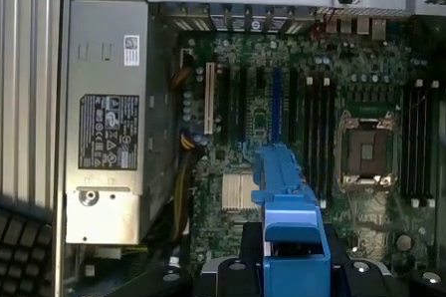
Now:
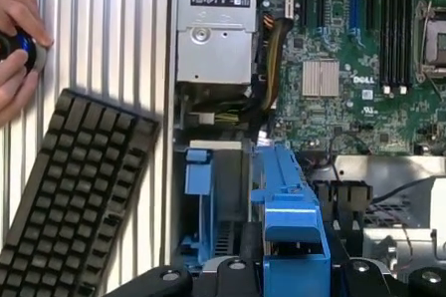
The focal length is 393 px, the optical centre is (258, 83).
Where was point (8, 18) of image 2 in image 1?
out of view
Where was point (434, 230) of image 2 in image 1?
out of view
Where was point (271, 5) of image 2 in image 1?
[192, 118]
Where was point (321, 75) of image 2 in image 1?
[242, 187]
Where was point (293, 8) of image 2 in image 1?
[212, 123]
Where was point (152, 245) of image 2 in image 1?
out of view
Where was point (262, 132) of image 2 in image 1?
[173, 257]
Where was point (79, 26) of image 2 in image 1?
[4, 135]
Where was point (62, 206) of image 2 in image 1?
out of view
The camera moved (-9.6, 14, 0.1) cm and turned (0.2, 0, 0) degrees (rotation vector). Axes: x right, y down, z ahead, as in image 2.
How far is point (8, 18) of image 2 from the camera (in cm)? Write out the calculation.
In image 1: out of view, so can't triangulate
Estimated depth ≈ 44.6 cm
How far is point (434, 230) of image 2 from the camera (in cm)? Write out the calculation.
In image 1: out of view, so can't triangulate
Estimated depth ≈ 40.5 cm
